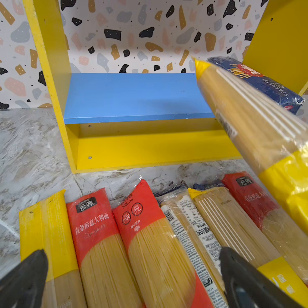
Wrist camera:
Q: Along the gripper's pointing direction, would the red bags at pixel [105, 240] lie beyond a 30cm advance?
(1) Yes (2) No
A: 2
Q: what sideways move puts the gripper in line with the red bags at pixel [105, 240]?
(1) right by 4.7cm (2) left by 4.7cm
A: 2
